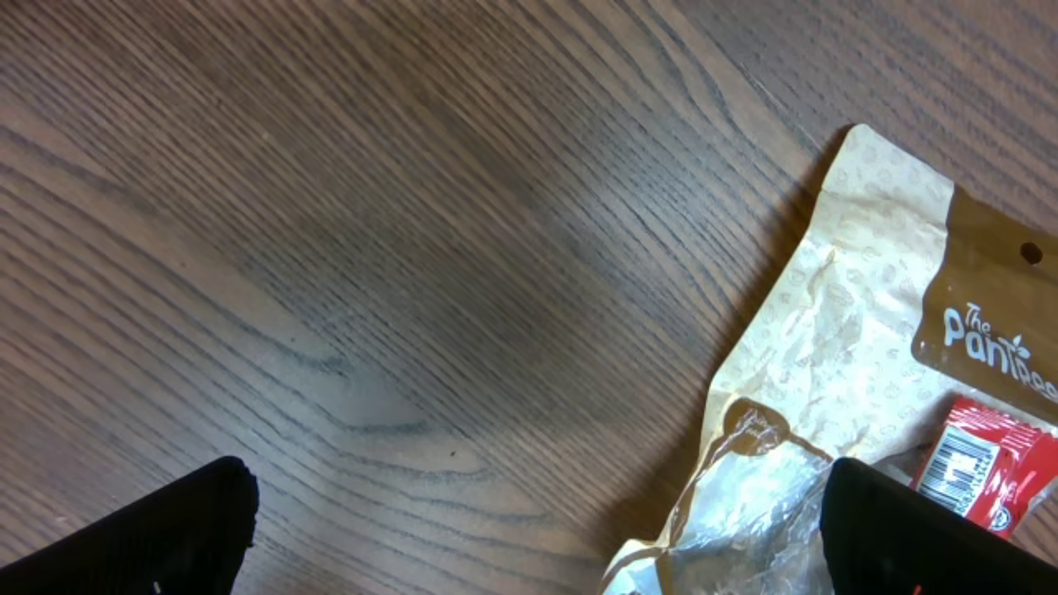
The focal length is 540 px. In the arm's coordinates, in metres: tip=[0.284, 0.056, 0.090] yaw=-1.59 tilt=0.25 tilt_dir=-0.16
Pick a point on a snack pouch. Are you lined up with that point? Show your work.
Snack pouch: at (905, 321)
Spot straight below the gripper: (517, 335)
Offset right in the picture ≈ 0.123 m
Offset up in the picture ≈ 0.012 m
Picture right, in the arm's axes = (cos(yaw), sin(yaw)) = (cos(-1.59), sin(-1.59)) = (-0.019, -1.000)
Picture up, in the arm's axes = (-sin(yaw), cos(yaw)) = (1.000, -0.019)
Move = offset right · picture right + offset up · picture up = 0.123 · (-0.019, -1.000) + 0.012 · (1.000, -0.019) = (0.010, -0.123) m
Target = tip + move = (0.284, 0.056) + (0.010, -0.123) = (0.294, -0.067) m
Length of the move = √(0.010² + (-0.123)²) = 0.123 m
Lined up (within 0.02 m)? 0.123 ≥ 0.02, so no
